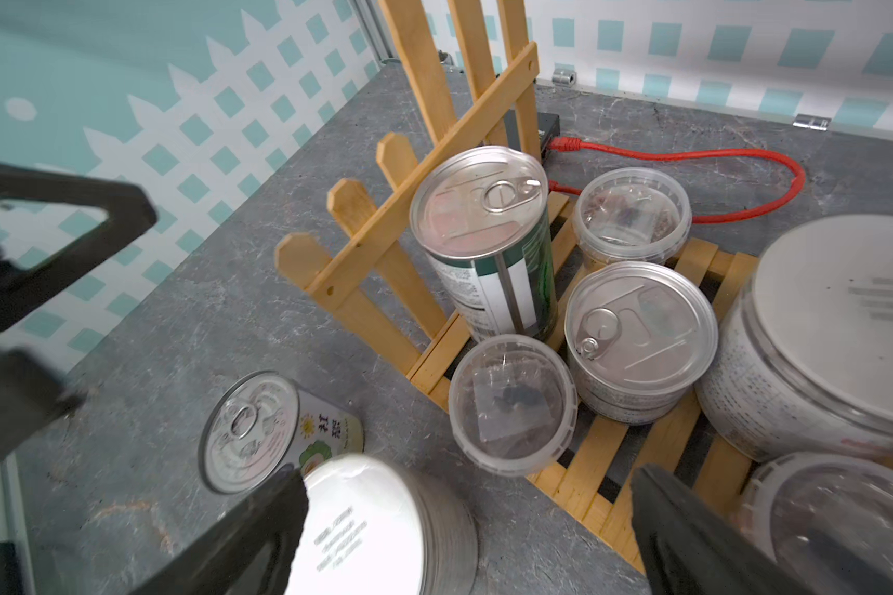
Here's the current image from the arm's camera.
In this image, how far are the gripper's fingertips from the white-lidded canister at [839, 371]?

13.9 centimeters.

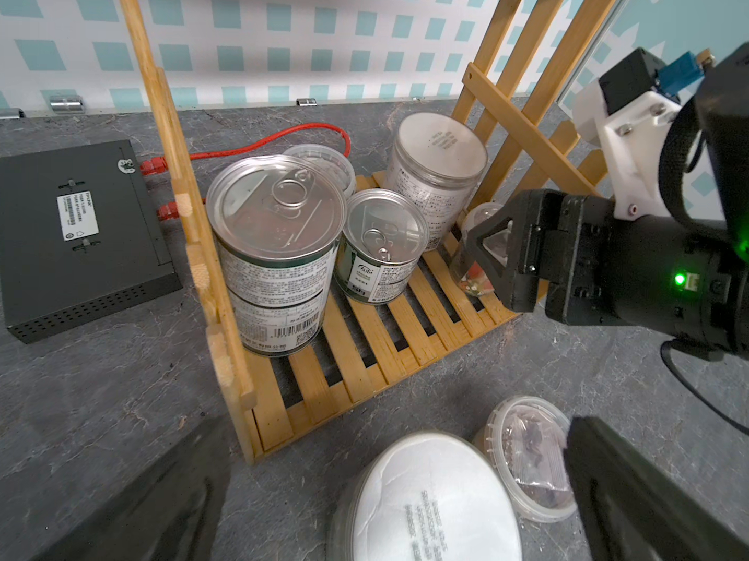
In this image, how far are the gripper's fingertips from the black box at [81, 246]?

29.9 centimeters.

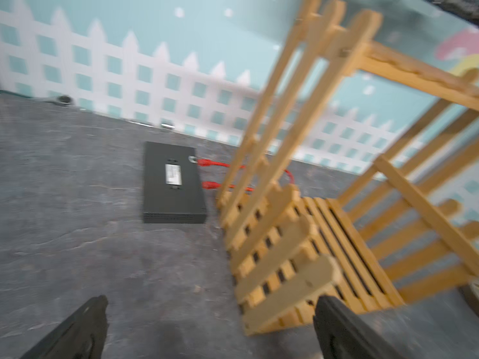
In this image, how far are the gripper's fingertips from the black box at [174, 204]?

24.8 centimeters.

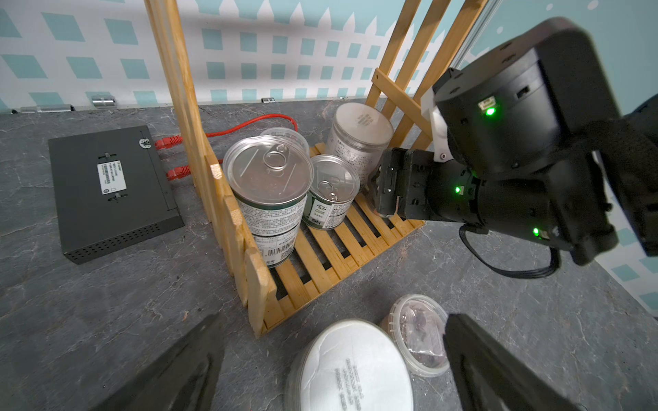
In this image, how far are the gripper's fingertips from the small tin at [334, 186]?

20.2 centimeters.

